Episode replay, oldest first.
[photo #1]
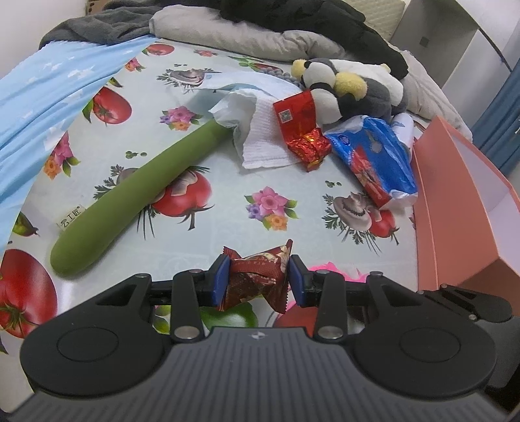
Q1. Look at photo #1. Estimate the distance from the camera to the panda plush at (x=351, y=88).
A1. 0.330 m

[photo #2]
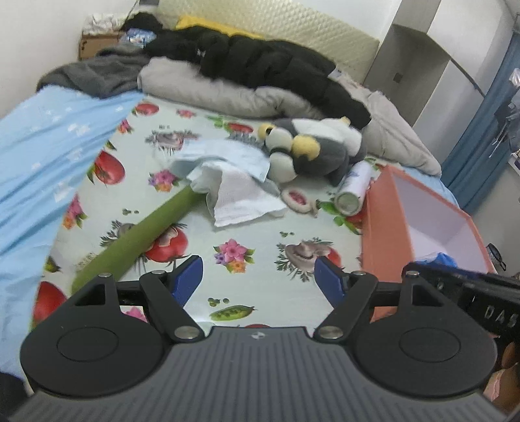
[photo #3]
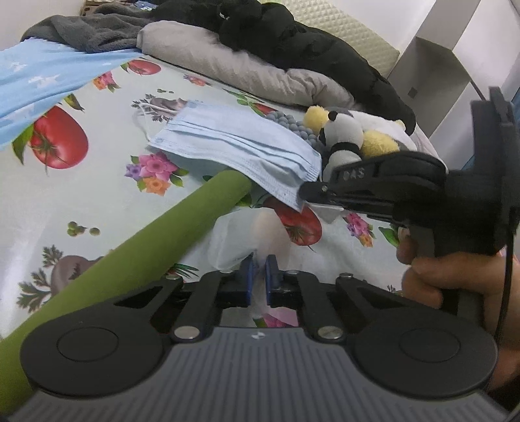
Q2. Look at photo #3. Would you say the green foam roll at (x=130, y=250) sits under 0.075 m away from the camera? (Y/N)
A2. N

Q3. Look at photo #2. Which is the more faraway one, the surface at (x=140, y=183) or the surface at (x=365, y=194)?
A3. the surface at (x=365, y=194)

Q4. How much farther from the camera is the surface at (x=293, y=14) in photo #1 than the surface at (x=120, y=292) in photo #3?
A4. 0.394 m

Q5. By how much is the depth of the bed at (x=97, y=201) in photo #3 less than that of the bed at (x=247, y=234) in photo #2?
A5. 0.215 m

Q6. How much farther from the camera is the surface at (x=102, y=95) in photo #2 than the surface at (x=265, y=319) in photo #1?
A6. 0.336 m

